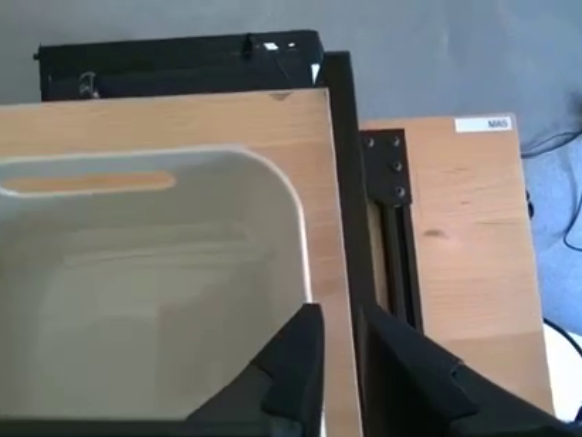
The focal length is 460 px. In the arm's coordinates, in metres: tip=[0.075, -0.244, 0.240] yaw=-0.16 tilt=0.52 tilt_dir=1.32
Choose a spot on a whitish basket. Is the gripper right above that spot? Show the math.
Whitish basket: at (80, 300)
Spot straight below the gripper: (298, 330)
Offset right in the image ≈ -0.099 m
Offset up in the image ≈ 0.012 m
Image right, in the arm's axes = (cos(yaw), sin(yaw)) = (cos(-0.16), sin(-0.16)) = (0.987, -0.159)
Image up, in the arm's axes = (-sin(yaw), cos(yaw)) = (0.159, 0.987)
Move = offset right × image right + offset up × image up = -0.099 × (0.987, -0.159) + 0.012 × (0.159, 0.987) = (-0.096, 0.028) m
Target = tip + move = (0.075, -0.244) + (-0.096, 0.028) = (-0.021, -0.216) m
Length of the move = √((-0.096)² + 0.028²) = 0.100 m
Lined up (within 0.02 m)? 0.100 ≥ 0.02, so no
